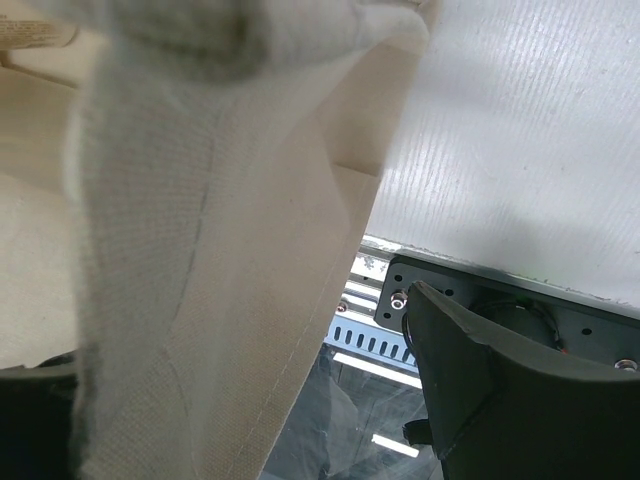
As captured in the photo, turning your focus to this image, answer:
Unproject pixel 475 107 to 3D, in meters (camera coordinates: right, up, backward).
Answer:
(0.095, 0.083, -0.238)

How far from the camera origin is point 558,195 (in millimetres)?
248

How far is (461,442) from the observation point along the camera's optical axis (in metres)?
0.094

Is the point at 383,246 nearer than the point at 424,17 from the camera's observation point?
No

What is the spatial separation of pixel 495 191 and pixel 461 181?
0.91 inches

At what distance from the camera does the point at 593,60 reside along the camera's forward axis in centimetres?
20.9

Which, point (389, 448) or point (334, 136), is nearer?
point (334, 136)

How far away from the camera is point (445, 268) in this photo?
11.75 inches

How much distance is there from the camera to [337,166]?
0.863 ft

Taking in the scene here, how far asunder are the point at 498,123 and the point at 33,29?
12.41 inches

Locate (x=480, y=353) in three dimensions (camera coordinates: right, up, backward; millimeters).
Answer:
(34, -24, -83)

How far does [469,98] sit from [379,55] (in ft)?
0.201

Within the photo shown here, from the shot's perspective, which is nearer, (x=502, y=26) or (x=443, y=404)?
(x=443, y=404)

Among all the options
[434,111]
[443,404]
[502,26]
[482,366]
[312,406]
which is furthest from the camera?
[312,406]

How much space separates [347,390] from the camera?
1.318 feet

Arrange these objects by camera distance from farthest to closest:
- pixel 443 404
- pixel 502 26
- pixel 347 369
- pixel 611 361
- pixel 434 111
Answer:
pixel 347 369
pixel 611 361
pixel 434 111
pixel 502 26
pixel 443 404

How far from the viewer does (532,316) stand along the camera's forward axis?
0.922ft

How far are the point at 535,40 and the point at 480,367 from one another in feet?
0.681

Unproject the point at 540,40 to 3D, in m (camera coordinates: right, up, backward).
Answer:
(0.121, 0.111, -0.212)

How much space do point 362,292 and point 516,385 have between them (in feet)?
0.875

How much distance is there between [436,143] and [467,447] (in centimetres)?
20.5

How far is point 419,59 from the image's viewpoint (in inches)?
9.23

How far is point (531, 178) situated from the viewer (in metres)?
0.249
